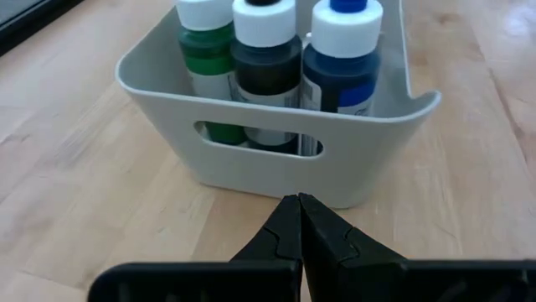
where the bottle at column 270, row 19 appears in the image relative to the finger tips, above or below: above
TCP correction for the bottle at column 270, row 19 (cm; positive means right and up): [-1.0, 7.0]
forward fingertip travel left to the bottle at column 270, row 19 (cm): 3.0
